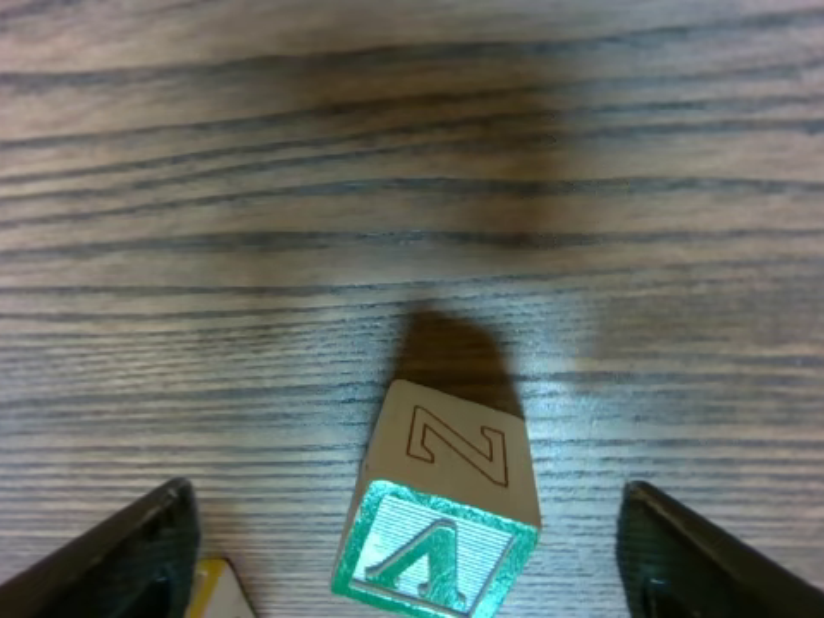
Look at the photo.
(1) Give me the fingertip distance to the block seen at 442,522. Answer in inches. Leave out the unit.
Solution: 0.3
